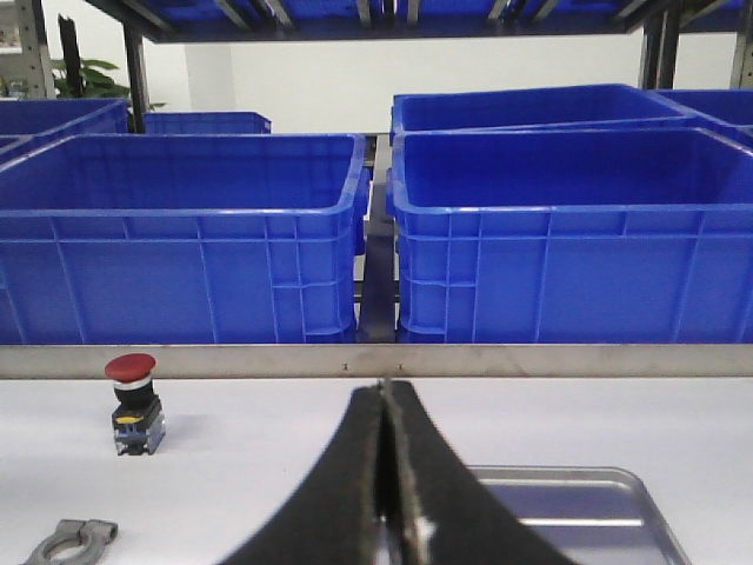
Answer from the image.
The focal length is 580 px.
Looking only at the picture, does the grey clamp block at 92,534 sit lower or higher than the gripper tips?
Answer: Lower.
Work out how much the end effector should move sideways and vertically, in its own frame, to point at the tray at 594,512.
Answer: 14.6 centimeters right; 22.3 centimeters down.
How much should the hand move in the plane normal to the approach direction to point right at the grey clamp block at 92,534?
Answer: 18.6 centimeters left; 22.3 centimeters down.
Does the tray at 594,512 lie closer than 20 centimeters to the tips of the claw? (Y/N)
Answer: N.
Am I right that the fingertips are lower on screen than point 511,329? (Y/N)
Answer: Y.
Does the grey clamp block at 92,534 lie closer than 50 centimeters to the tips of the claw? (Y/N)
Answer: Y.
